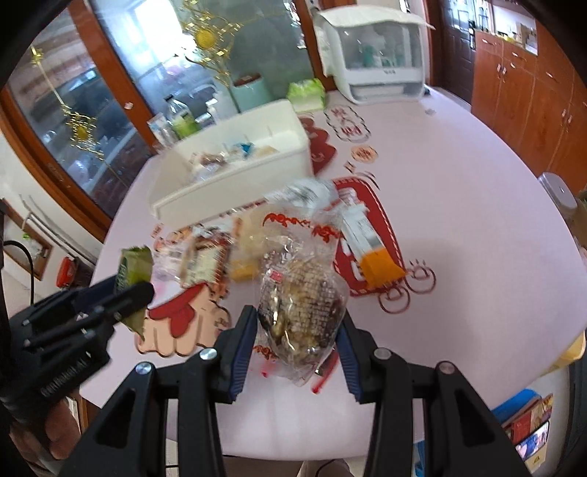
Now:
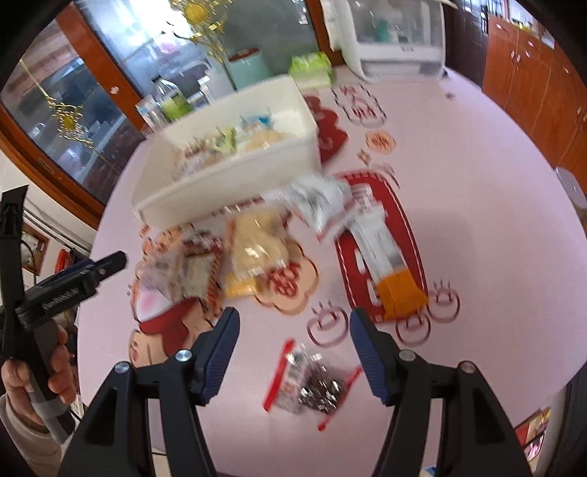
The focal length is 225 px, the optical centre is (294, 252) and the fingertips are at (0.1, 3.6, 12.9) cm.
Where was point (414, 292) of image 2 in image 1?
[391, 268]
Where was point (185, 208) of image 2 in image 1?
[195, 210]
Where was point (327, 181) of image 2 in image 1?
[316, 182]
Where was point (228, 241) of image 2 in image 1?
[234, 235]
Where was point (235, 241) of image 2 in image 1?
[241, 235]
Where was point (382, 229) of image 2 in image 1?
[363, 219]
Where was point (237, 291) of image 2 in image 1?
[241, 275]
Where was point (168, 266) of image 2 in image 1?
[181, 255]
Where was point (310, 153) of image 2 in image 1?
[303, 162]
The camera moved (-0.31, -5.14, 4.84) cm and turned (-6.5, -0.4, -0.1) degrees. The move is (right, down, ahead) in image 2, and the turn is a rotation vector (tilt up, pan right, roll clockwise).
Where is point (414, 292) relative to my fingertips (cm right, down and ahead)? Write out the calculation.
Same point in image 1: (391, 268)
Lens distortion: too large to triangulate
Depth ≈ 20.1 cm
Right of the camera ≈ 12.1 cm
Down from the camera ≈ 4.1 cm
Offset = (right, down, depth) − fingertips = (12.1, 4.1, 20.1) − (0.1, 3.6, 12.9) = (12.0, 0.5, 7.2) cm
Would closing now pinch that exact spot? no
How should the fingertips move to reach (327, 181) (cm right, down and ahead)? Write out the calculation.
Same point in image 1: (316, 182)
Lens distortion: small
With the camera's turn undone = (316, 182) rotated by (6.5, 0.4, 0.1) degrees = (319, 153)
Parallax in y = 153 − 181 = -28 px
Pixels from centre = 153 − 252 = -99 px
Depth = (focal length × move down − pixels from centre × move ahead) / parallax = (225 × (-5.14) − (-99) × 4.84) / (-28) = (-1156.5 − (-479.16)) / (-28) = -677.34 / (-28) = 24.2 cm
Right of the camera ≈ 3.7 cm
Down from the camera ≈ -8.0 cm
Offset = (right, down, depth) − fingertips = (3.7, -8.0, 24.2) − (0.1, 3.6, 12.9) = (3.6, -11.6, 11.3) cm
Would closing now pinch that exact spot? no
